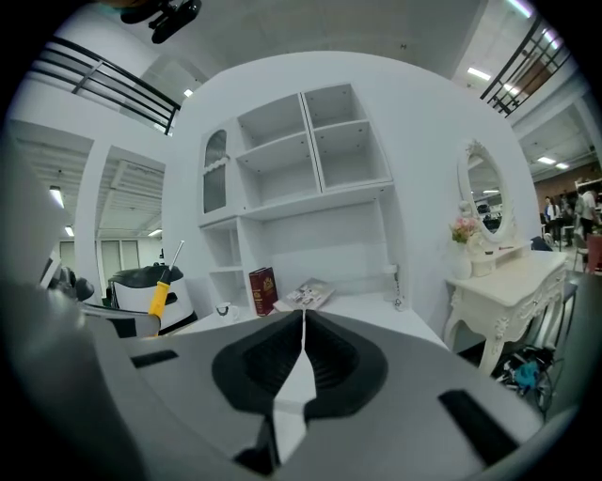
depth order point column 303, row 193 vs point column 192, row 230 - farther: point column 192, row 230
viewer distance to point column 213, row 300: 724 millimeters
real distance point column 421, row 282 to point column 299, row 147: 1026 millimeters
